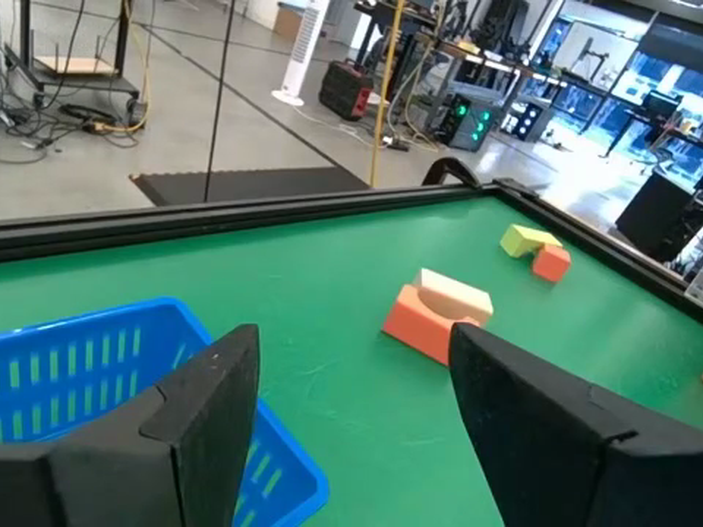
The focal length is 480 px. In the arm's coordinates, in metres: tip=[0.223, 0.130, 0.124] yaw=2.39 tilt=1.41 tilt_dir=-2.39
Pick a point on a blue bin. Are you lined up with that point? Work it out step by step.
Blue bin: at (9, 387)
Where the gripper would land, going straight down: below the image
Error right in the image ~ -0.100 m
Error up in the image ~ 0.051 m
Image right, in the arm's axes = (cos(yaw), sin(yaw)) = (cos(2.39), sin(2.39)) = (-0.731, 0.683)
Image up, in the arm's axes = (-sin(yaw), cos(yaw)) = (-0.683, -0.731)
Move = error right * image right + error up * image up = -0.100 * (-0.731, 0.683) + 0.051 * (-0.683, -0.731) = (0.038, -0.106) m
Goal = tip + move = (0.223, 0.130) + (0.038, -0.106) = (0.261, 0.024) m
Distance to move = sqrt(0.038**2 + (-0.106)**2) = 0.113 m
Lined up (within 0.02 m)? 0.113 >= 0.02, so no
